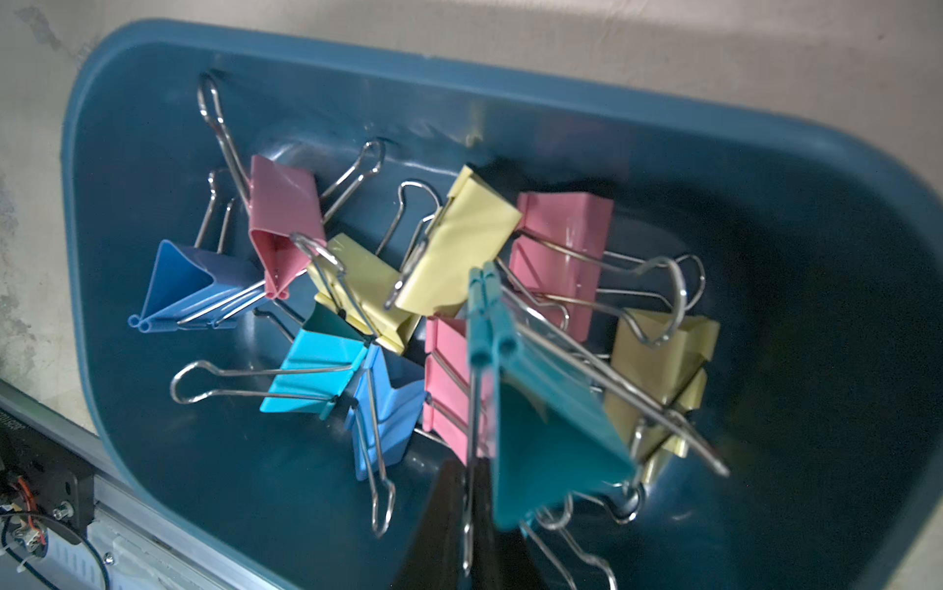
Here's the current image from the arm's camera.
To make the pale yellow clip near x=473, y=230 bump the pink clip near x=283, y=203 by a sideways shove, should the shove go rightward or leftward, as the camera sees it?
Leftward.

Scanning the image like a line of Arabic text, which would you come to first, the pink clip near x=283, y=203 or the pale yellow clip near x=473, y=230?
The pale yellow clip.

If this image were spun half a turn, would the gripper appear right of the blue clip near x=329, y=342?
No.

